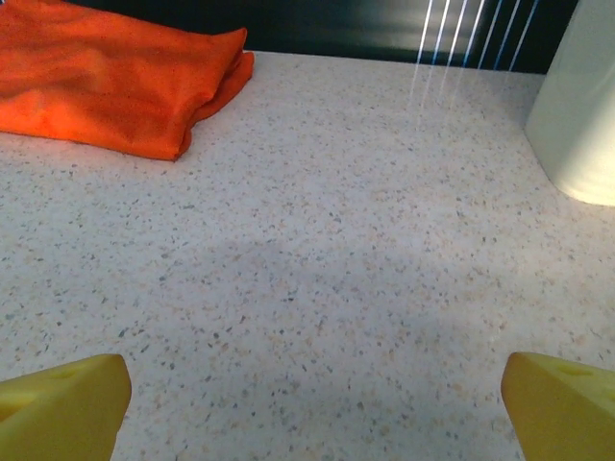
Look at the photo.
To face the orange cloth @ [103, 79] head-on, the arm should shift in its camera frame up.
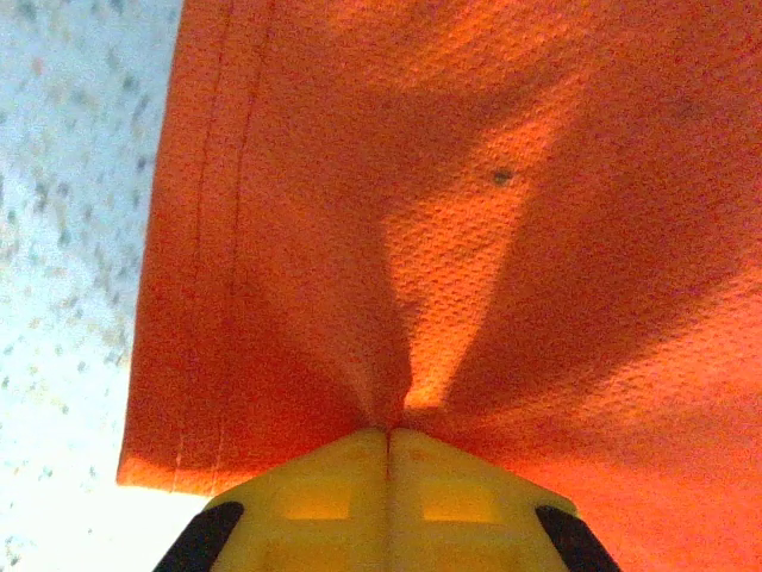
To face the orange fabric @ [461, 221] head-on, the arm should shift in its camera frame up.
